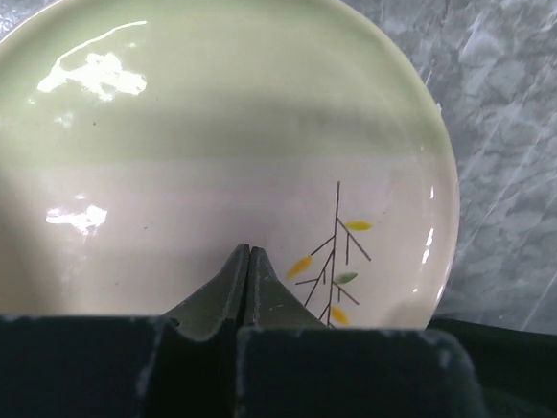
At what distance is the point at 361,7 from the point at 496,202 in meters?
0.125

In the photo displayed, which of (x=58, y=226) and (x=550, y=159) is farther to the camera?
(x=550, y=159)

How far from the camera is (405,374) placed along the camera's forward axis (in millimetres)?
31

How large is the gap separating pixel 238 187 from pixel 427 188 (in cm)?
9.0

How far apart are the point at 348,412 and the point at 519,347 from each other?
0.199m

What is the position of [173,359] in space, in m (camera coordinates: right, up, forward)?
(-0.012, -0.017, 0.042)

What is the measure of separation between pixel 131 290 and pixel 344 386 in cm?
13.5

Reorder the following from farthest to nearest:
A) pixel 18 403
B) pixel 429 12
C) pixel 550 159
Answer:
pixel 550 159, pixel 429 12, pixel 18 403

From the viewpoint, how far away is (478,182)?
19.6cm

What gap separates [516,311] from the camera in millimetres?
232

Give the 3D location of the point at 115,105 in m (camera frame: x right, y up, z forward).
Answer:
(-0.057, 0.036, 0.129)

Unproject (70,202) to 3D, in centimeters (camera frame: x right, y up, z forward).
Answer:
(-7.5, 0.2, 13.3)

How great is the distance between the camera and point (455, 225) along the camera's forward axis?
18.4cm

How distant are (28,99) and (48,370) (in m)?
0.121

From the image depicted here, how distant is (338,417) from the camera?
0.096 ft

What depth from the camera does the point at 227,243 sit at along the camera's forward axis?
0.506ft

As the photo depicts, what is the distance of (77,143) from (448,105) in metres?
0.160

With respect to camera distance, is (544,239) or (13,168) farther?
(544,239)

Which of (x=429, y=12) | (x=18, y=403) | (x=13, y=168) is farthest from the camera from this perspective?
(x=429, y=12)

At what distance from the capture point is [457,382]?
0.031 m

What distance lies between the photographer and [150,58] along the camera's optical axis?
5.07 inches

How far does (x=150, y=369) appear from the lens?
1.38 inches
